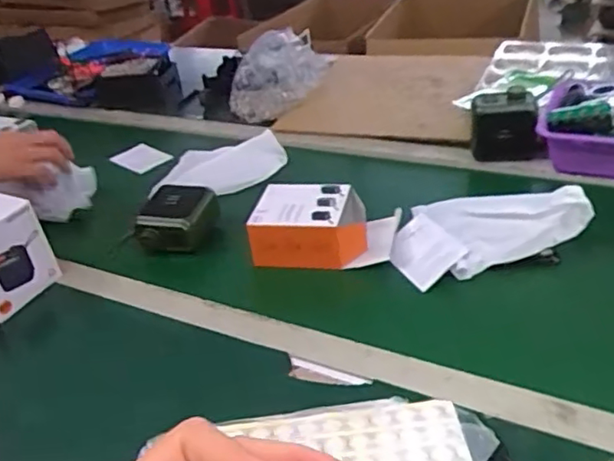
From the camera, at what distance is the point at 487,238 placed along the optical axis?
681mm

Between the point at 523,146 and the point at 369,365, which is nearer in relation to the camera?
the point at 369,365

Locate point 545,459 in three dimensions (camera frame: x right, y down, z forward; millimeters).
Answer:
(183, 176, 466)

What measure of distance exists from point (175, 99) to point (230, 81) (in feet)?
0.452

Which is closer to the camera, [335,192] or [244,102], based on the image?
[335,192]

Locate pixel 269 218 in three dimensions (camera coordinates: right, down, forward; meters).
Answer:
(-0.046, -0.014, 0.742)

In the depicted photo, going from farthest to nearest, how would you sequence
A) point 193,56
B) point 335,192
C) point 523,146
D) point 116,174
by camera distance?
point 193,56 > point 116,174 > point 523,146 > point 335,192

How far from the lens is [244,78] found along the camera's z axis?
119.0 cm

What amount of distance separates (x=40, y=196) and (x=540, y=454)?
719 millimetres

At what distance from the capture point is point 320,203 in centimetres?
74.2

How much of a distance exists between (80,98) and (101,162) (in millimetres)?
311

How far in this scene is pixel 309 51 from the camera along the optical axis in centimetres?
119.0

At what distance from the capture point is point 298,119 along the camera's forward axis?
43.83 inches

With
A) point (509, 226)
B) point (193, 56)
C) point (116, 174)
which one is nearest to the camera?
point (509, 226)

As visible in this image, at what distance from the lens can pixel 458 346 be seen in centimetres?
81.2

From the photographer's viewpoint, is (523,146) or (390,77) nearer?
(523,146)

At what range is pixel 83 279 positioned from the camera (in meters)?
0.767

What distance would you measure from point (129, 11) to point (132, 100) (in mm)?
911

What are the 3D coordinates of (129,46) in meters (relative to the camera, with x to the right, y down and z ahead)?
(-0.440, -0.457, 1.503)

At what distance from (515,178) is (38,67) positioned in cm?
113.1

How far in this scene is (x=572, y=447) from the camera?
0.475 m

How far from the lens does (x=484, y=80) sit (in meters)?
1.125

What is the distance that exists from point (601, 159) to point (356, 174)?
0.358 metres
